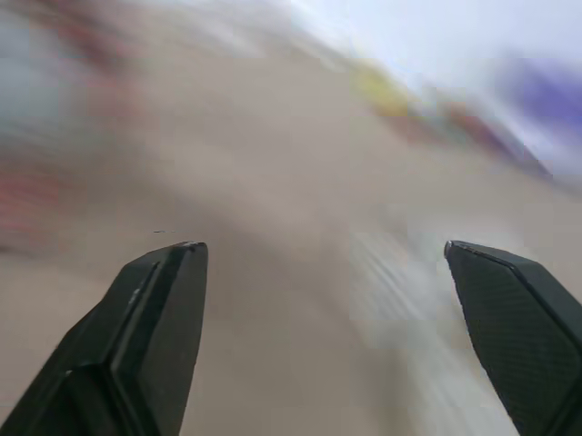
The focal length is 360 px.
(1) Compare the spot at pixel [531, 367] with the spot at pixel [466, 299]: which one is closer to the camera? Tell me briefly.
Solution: Going with the spot at pixel [531, 367].
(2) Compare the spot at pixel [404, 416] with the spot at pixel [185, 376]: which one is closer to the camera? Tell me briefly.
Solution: Going with the spot at pixel [185, 376].
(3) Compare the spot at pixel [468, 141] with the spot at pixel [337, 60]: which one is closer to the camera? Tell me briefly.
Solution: Going with the spot at pixel [468, 141].
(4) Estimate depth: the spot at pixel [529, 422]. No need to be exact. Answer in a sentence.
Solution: The spot at pixel [529, 422] sits about 67 mm away.
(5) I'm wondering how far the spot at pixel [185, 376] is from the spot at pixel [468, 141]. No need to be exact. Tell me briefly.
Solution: 468 mm or so.
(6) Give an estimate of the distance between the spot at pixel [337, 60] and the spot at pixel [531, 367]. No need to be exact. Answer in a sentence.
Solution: They're about 635 mm apart.
